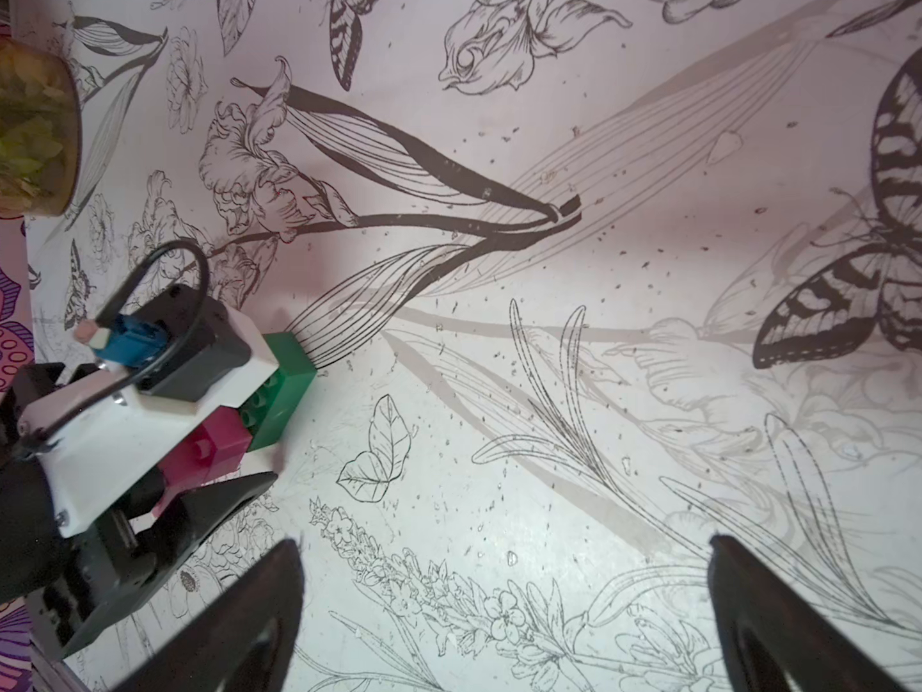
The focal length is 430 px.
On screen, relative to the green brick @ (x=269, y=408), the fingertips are lower.
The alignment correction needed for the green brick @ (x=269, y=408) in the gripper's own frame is 13.4 cm to the left and 6.2 cm down.
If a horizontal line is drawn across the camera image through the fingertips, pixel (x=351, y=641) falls below it.
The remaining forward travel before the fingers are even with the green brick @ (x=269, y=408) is 13.2 cm.
